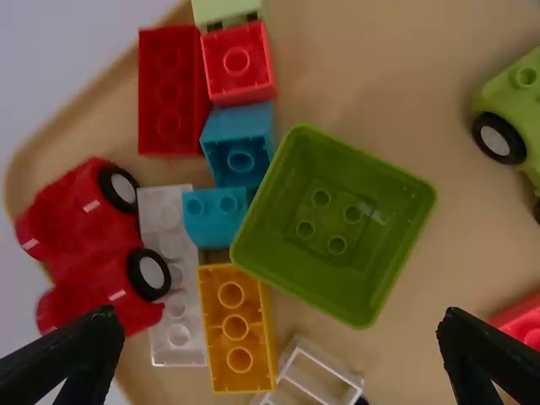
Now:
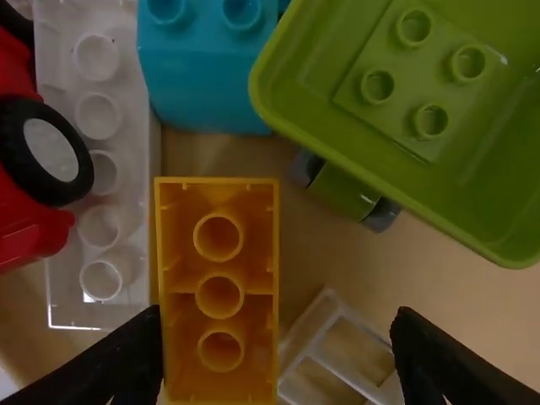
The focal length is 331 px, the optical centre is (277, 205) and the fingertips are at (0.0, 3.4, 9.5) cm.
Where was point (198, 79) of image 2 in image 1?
[214, 235]
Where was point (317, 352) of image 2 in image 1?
[290, 375]
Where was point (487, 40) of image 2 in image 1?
[364, 198]
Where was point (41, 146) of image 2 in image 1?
[147, 271]
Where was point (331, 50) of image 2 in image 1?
[279, 212]
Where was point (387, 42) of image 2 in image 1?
[308, 207]
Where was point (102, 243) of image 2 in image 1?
[178, 314]
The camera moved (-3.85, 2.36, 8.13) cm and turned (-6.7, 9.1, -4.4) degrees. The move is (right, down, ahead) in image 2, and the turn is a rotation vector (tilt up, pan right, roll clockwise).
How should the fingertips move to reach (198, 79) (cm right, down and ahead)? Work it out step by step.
Same point in image 1: (214, 235)
Lens distortion: small
Corrected for the turn = (214, 235) rotated by (6.7, -9.1, 4.4) degrees = (157, 189)
Parallax in y = 189 - 79 = 110 px
Pixels from centre = 189 - 205 = -16 px
Depth = (focal length * move down - pixels from centre * move ahead) / parallax = (331 * 2.36 - (-16) * 8.13) / 110 = (781.16 - (-130.08)) / 110 = 911.24 / 110 = 8.3 cm
Right of the camera = (x - centre x) * depth / focal length = (198 - 277) * 8.3 / 331 = -2.0 cm
Down from the camera = (y - centre y) * depth / focal length = (79 - 205) * 8.3 / 331 = -3.2 cm
From the fingertips = (right, down, depth) - fingertips = (-2.0, -3.2, 8.3) - (0.0, 3.4, 9.5) = (-2.0, -6.6, -1.2) cm
Would closing now pinch that exact spot? no
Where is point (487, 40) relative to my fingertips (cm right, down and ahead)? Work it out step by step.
Same point in image 1: (364, 198)
Lens distortion: small
Corrected for the turn = (364, 198) rotated by (6.7, -9.1, 4.4) degrees = (312, 164)
Parallax in x = 312 - 487 = -175 px
Pixels from centre = 312 - 277 = 35 px
Depth = (focal length * move right - pixels from centre * move ahead) / parallax = (331 * (-3.85) - 35 * 8.13) / (-175) = (-1274.35 - 284.55) / (-175) = -1558.9 / (-175) = 8.9 cm
Right of the camera = (x - centre x) * depth / focal length = (487 - 277) * 8.9 / 331 = 5.6 cm
Down from the camera = (y - centre y) * depth / focal length = (40 - 205) * 8.9 / 331 = -4.4 cm
From the fingertips = (right, down, depth) - fingertips = (5.6, -4.4, 8.9) - (0.0, 3.4, 9.5) = (5.6, -7.8, -0.6) cm
Would closing now pinch that exact spot? no
